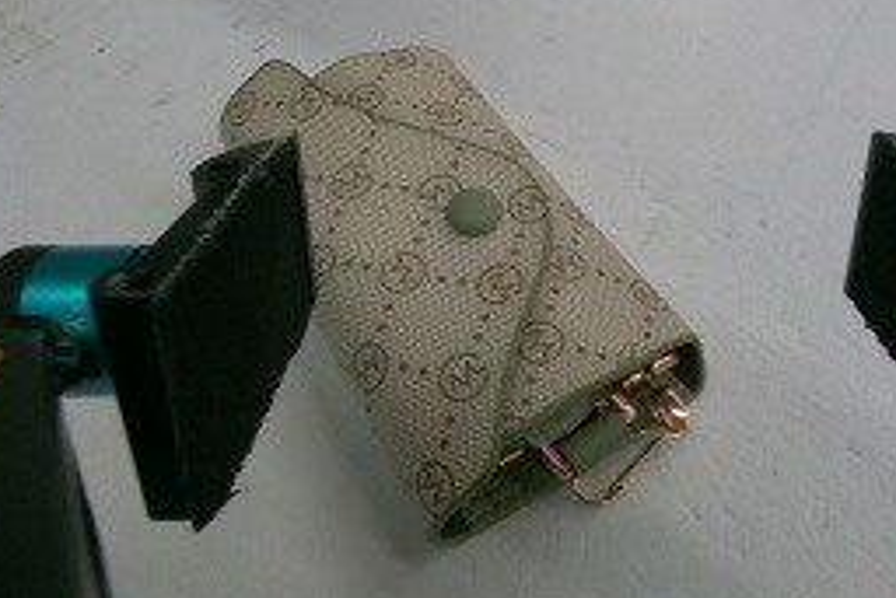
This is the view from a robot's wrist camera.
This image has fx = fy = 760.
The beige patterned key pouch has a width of 5 centimetres.
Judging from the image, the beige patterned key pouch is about 11 centimetres long.
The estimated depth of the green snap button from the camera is 14 centimetres.
